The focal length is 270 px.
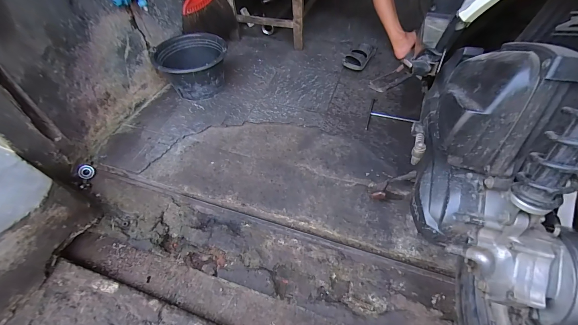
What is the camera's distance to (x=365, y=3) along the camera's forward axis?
6.002ft

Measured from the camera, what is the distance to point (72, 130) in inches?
35.13

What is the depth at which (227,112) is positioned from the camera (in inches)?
42.94

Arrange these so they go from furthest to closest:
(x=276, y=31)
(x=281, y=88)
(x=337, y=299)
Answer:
(x=276, y=31) > (x=281, y=88) > (x=337, y=299)

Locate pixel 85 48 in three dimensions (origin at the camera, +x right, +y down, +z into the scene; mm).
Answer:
(-660, -369, 870)

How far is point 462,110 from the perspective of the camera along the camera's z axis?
381 millimetres

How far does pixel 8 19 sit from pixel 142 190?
0.559 metres

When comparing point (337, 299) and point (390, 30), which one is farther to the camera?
point (390, 30)

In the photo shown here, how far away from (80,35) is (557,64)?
1.140 meters

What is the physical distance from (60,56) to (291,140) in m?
0.767

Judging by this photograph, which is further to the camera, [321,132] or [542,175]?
[321,132]

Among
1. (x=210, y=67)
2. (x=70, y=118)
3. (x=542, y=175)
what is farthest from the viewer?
(x=210, y=67)

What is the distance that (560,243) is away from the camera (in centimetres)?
36.9

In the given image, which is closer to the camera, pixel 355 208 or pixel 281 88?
pixel 355 208

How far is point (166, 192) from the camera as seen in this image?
89.1 cm

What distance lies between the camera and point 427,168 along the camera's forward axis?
1.598ft

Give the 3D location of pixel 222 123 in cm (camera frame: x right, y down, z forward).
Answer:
(-26.0, -15.2, 105.3)

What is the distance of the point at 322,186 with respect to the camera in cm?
88.4

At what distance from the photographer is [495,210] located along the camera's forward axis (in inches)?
15.98

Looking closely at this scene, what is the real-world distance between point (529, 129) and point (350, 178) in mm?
567

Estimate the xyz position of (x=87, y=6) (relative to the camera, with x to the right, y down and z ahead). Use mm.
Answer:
(-629, -487, 838)

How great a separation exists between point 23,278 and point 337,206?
0.862 metres

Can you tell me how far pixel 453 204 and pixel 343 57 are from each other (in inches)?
43.42
